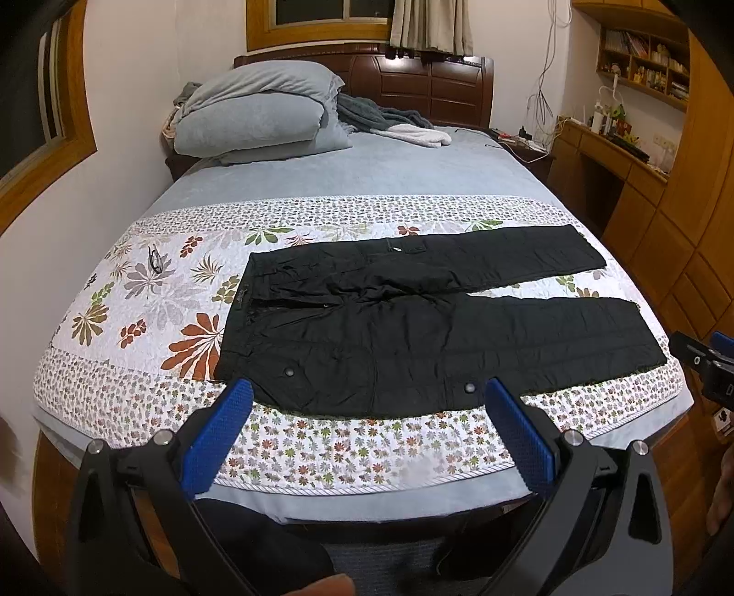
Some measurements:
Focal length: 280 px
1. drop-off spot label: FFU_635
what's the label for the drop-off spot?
the drop-off spot label is FFU_635.
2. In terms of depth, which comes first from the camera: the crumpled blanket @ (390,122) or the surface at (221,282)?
surface at (221,282)
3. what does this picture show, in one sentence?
a pair of black pants spread out on a bed with a floral cover, seen from behind a pair of gripper fingers with blue pads.
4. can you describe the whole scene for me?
it's a bedroom with a big bed covered in a pale blue-grey sheet and a white floral quilt, and a pair of black pants is laid out flat across it. pillows and bedding are piled up by the dark wooden headboard, and there's wooden furniture with shelves along the right side. two dark gripper fingers with blue pads reach in from the bottom.
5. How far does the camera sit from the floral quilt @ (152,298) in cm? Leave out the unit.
51.2
